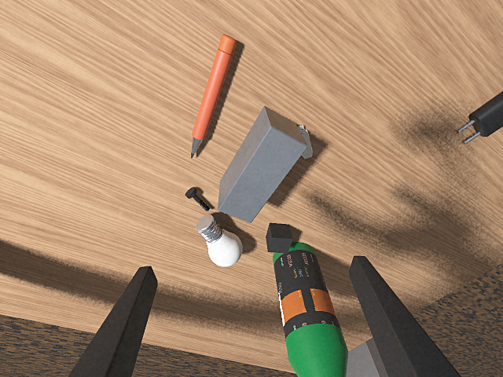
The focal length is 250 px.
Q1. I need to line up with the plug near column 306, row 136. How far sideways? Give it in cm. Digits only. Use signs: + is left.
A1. -6.4

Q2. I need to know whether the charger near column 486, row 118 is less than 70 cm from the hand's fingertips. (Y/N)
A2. Y

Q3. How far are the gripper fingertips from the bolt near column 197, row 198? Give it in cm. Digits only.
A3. 19.2

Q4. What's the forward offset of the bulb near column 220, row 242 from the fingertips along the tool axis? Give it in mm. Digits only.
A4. 136

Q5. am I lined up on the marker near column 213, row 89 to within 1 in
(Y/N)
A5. N

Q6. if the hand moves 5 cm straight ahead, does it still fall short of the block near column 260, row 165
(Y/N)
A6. Y

